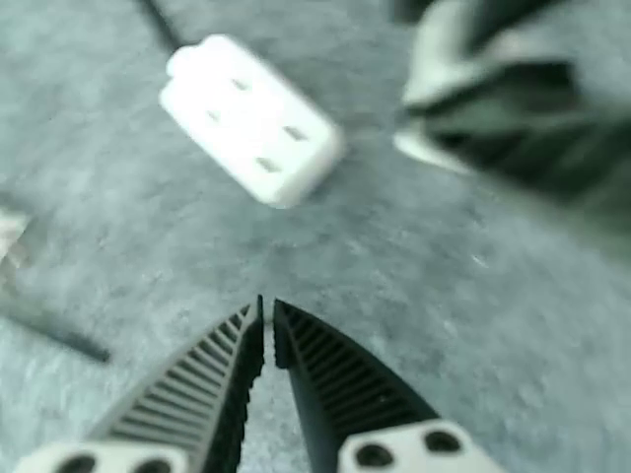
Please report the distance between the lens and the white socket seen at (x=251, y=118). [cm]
~11.8 centimeters.
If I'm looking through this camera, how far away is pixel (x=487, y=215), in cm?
~12.2 centimeters.
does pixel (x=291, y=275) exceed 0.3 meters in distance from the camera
No.
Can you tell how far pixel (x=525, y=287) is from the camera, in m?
~0.124 meters.
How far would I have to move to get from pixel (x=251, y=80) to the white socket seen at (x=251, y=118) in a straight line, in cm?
~1.0 centimeters.
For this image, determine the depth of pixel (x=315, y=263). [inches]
~5.1 inches.
